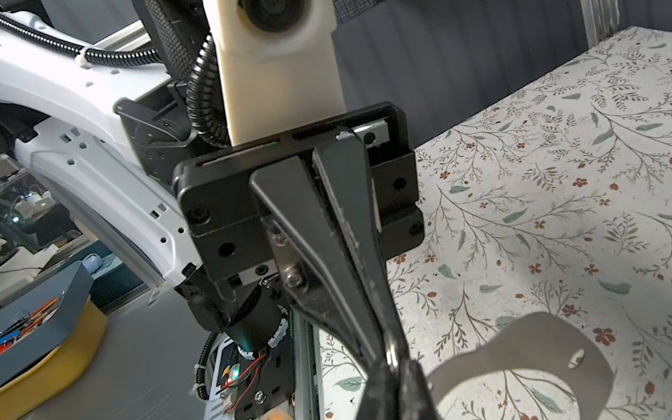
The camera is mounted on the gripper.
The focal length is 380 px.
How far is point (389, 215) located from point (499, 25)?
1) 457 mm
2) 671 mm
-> 2)
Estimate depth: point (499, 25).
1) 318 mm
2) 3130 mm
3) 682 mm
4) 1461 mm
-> 3)
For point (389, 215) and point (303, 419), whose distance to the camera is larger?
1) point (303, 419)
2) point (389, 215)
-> 1)
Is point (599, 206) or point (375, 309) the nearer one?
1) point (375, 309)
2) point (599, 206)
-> 1)
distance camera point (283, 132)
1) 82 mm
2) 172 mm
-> 2)
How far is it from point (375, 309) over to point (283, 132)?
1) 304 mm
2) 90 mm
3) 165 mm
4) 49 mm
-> 2)
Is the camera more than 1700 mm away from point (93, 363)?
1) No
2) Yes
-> 1)
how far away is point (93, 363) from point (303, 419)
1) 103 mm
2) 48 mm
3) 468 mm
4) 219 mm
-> 3)
